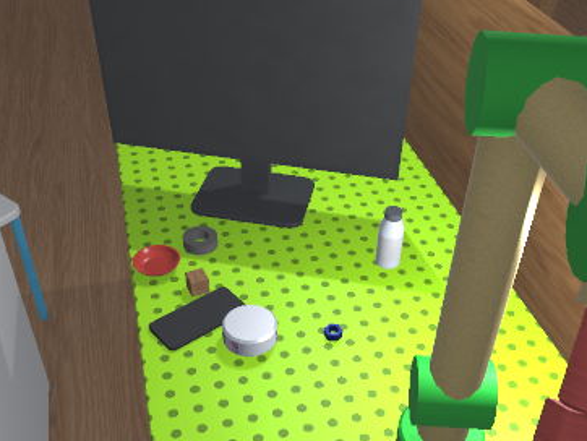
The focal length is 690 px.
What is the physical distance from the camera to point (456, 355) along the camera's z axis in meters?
0.77

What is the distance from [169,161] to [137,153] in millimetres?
78

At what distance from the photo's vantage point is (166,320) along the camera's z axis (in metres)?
1.10

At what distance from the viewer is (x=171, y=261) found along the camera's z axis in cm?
122.2

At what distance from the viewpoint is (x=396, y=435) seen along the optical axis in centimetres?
92.8

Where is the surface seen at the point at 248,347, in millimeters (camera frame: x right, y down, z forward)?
(-67, 191, 1035)

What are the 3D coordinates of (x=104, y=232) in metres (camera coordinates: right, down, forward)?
(-0.751, 0.053, 2.821)

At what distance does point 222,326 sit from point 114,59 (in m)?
0.54

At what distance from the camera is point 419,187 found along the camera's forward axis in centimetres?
143.5

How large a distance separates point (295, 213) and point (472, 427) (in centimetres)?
61.0

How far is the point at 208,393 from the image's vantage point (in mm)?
995

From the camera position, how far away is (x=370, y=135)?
1.25 metres

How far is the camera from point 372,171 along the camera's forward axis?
4.246ft
